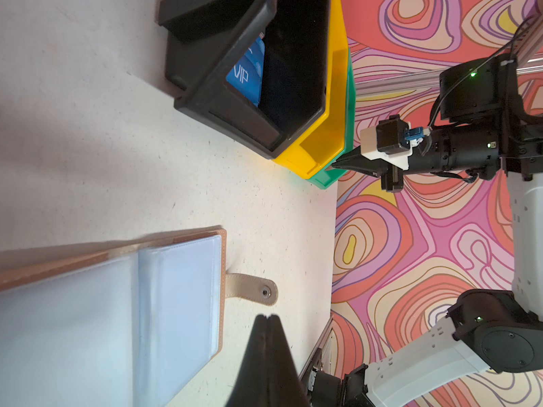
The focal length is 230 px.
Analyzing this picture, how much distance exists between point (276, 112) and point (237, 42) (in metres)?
0.113

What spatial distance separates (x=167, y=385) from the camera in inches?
5.74

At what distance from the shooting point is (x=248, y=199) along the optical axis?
24.6cm

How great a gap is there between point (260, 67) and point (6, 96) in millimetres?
179

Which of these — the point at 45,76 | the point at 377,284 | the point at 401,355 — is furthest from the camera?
the point at 377,284

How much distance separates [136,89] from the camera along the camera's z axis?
4.95 inches

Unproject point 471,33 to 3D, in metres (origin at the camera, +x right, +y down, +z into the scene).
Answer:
(0.499, -0.398, 0.575)

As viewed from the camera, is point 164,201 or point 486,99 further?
point 486,99

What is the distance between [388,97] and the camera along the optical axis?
2.552 ft

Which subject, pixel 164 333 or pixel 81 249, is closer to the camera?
pixel 81 249

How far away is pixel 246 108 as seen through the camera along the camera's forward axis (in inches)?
6.04

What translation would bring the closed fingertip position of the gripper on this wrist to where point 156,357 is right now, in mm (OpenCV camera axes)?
(-66, 38, 43)

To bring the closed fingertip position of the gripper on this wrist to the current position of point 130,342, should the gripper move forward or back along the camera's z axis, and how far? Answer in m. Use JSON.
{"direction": "forward", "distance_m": 0.026}

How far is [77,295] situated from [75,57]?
99 mm

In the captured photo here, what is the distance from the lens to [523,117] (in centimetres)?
27.7

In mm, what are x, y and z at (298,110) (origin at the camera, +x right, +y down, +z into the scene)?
(25, -80, 210)

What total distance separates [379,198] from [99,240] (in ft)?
2.582

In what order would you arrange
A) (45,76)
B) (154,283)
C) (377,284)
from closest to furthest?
(45,76)
(154,283)
(377,284)

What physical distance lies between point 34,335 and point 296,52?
0.827 feet

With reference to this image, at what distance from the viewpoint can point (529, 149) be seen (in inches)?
10.78

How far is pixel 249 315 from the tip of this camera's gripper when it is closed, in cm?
18.2

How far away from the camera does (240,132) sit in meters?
0.167

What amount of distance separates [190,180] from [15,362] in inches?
4.55

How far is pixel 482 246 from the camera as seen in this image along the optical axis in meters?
0.646

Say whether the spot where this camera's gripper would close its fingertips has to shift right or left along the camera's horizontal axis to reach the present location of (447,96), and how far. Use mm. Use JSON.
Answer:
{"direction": "right", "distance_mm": 235}

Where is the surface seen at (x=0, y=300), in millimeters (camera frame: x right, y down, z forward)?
(-96, 32, 78)

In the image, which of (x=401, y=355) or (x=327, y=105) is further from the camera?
(x=401, y=355)
